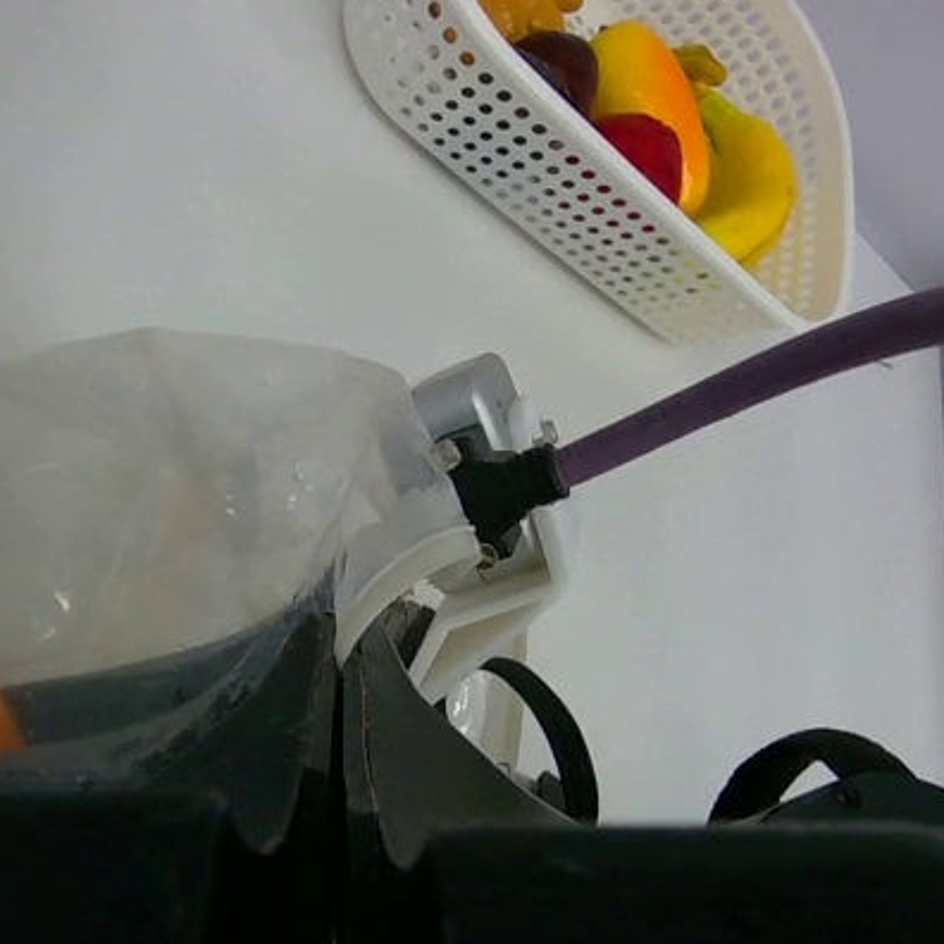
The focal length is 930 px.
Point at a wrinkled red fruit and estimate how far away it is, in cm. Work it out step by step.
Pixel: (563, 56)
Edge pixels: (537, 34), (595, 88)
Size in pixels = √((595 − 537)² + (88 − 34)²) = 79 px
Actual size ≈ 3.9 cm
Depth = focal length × actual size / size in pixels = 930 × 3.9 / 79 = 45.9 cm
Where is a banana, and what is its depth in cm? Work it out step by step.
Pixel: (754, 187)
Edge pixels: (711, 174), (792, 174)
Size in pixels = 792 − 711 = 81 px
Actual size ≈ 4.5 cm
Depth = focal length × actual size / size in pixels = 930 × 4.5 / 81 = 51.7 cm
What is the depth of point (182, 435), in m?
0.337
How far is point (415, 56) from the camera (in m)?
0.402
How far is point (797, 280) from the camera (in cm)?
55.7
